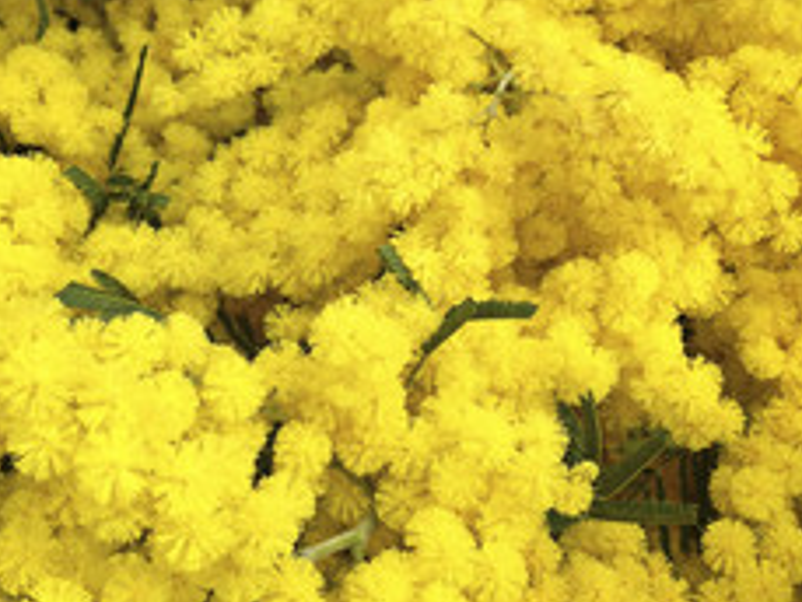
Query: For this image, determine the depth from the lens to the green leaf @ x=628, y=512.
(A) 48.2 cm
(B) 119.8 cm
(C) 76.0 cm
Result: (A) 48.2 cm
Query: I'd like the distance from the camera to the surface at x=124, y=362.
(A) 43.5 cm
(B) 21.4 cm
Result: (A) 43.5 cm
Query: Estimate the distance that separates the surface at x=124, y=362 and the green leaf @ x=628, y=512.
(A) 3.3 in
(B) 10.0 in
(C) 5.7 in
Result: (C) 5.7 in
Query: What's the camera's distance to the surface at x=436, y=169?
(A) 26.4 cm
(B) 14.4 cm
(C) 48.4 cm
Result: (C) 48.4 cm
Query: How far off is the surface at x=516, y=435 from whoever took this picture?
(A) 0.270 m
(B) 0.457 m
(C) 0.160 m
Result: (B) 0.457 m
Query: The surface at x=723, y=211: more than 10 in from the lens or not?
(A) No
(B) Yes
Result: (B) Yes
